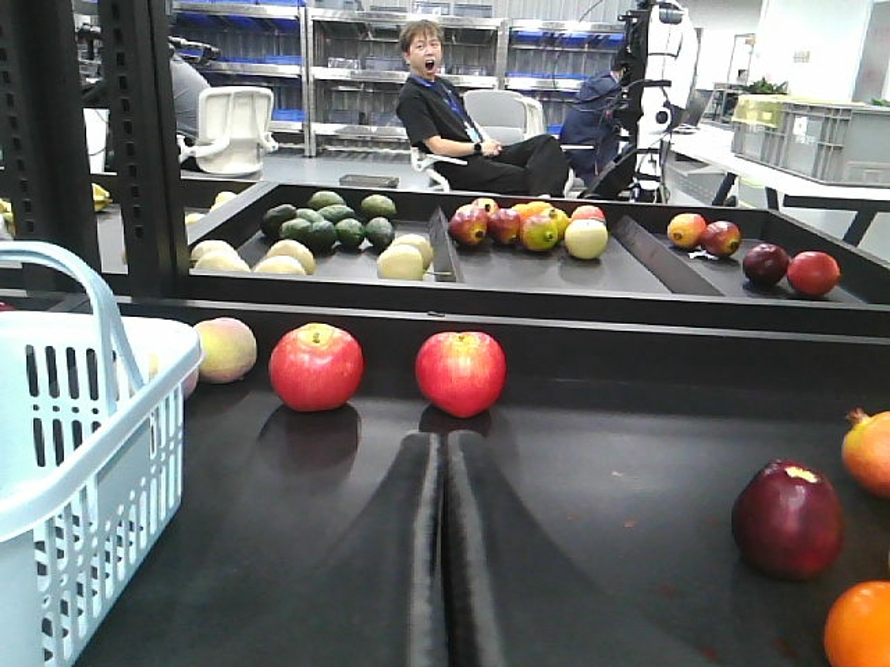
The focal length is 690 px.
Question: If sunlight bounced off a mirror at the red apple near 462,364 and landed on the orange near 867,443, which way in the frame would the reflected light travel, left or right?
Answer: Right

Question: If the photo were flipped vertically, which side would the basket near 91,471 be on, left or right?
Answer: Left

Question: In a photo editor, should I drag the red apple near 462,364 left or right to bring it horizontally closer to the orange near 867,443?
Answer: Right

